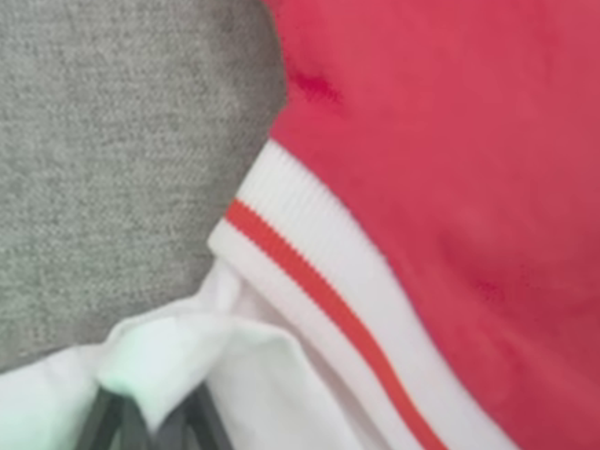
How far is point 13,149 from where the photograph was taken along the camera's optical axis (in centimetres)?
10.8

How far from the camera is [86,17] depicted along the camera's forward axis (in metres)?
0.119

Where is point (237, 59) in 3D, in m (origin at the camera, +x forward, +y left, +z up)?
(0.128, 0.012, 0.031)

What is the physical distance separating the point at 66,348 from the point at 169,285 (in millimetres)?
20

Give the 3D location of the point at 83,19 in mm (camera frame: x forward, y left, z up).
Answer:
(119, 39, 37)

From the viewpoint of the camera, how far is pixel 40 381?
9.2cm

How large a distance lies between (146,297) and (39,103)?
3.8 cm

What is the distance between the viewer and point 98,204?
110 mm

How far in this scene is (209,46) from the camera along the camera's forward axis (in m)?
0.127

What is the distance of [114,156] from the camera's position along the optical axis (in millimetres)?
114

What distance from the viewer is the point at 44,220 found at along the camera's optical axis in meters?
0.106

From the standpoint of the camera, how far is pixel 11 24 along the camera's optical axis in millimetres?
113

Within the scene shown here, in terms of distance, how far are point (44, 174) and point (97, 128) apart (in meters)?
0.012

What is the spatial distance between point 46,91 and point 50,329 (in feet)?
0.136

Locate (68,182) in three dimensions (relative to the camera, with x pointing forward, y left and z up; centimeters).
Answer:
(11.0, 3.9, 0.7)

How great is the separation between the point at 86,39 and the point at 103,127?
0.67 inches

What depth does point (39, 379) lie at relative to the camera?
93mm
